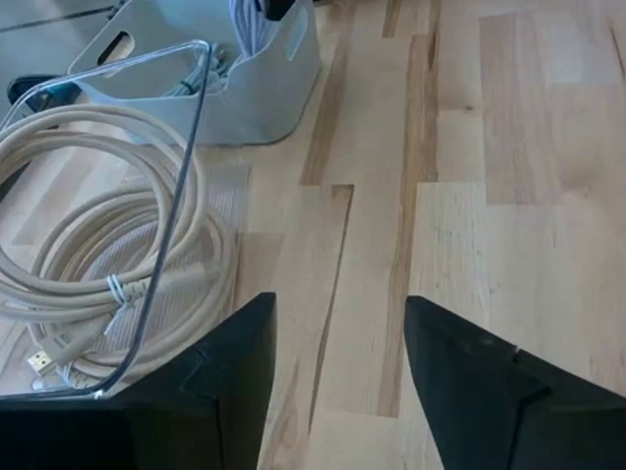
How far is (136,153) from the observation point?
0.917ft

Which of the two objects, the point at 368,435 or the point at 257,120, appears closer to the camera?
the point at 368,435

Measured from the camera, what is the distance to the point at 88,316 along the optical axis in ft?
0.738

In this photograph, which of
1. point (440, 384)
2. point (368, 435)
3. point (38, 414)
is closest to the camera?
point (38, 414)

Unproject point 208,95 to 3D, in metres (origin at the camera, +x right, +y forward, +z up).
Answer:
(-0.079, 0.317, 0.104)

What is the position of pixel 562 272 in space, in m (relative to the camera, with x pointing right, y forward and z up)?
(0.133, 0.227, -0.020)

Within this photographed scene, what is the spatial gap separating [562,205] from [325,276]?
145mm

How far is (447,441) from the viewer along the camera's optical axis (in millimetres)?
82

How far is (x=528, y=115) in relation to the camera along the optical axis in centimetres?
29.5

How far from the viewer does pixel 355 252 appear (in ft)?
0.878

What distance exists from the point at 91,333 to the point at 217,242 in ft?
0.298

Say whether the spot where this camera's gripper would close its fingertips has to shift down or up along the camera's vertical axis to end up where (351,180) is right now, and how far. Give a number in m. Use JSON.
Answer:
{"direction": "up", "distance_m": 0.059}

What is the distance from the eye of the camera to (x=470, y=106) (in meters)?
0.315

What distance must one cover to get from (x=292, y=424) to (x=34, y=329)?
0.496ft

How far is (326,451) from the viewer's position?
0.675ft

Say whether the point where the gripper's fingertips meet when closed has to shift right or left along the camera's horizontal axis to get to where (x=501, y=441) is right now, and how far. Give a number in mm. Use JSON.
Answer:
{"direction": "right", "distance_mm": 21}

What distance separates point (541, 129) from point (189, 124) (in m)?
0.262

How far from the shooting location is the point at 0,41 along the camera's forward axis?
119.90 inches

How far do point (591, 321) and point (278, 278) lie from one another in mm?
172

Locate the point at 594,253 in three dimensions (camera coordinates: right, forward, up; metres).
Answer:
(0.150, 0.228, -0.010)

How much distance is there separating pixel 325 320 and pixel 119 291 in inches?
4.57

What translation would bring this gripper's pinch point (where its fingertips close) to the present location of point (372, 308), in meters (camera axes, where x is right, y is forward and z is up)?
(0.027, 0.133, -0.022)

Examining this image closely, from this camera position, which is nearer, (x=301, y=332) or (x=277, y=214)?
(x=301, y=332)

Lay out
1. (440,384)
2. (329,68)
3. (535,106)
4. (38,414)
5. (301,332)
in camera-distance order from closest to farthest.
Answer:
1. (38,414)
2. (440,384)
3. (301,332)
4. (535,106)
5. (329,68)

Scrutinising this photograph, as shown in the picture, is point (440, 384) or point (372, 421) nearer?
point (440, 384)

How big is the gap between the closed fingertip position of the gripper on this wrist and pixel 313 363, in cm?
13.4

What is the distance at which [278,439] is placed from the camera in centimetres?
21.5
